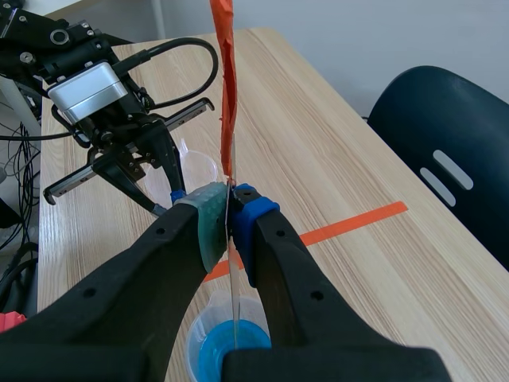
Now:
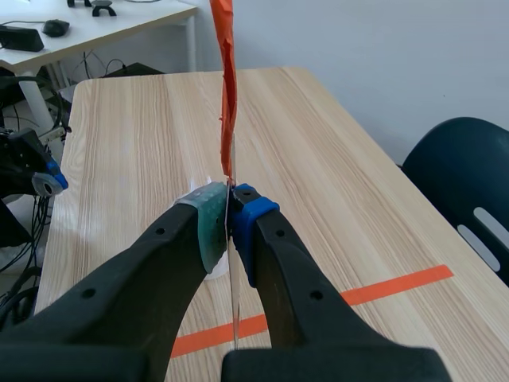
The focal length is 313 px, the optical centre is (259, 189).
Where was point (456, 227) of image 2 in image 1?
[419, 170]
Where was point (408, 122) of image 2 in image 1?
[377, 76]
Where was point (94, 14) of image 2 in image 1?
out of view
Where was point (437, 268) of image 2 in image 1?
[393, 204]
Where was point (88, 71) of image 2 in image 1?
hidden
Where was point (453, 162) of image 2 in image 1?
[413, 110]
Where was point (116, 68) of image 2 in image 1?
hidden
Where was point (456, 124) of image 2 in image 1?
[416, 73]
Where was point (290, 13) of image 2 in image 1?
out of view
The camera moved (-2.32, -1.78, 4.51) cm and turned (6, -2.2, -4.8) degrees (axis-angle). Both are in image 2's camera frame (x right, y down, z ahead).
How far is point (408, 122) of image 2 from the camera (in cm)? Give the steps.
Same point in image 1: (377, 76)
Lens distortion: small
Corrected for the turn = (377, 76) rotated by (-6, 2.2, 4.8) degrees = (395, 121)
Disparity in x = 395 - 408 = -13 px
Pixels from centre = 395 - 259 = 136 px
Depth = (focal length × move right - pixels from centre × move ahead) / disparity = (313 × (-2.32) - 136 × 4.51) / (-13) = (-726.16 - 613.36) / (-13) = -1339.52 / (-13) = 103.0 cm
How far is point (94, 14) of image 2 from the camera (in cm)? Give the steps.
Same point in image 1: out of view, so can't triangulate
Depth ≈ 104.0 cm
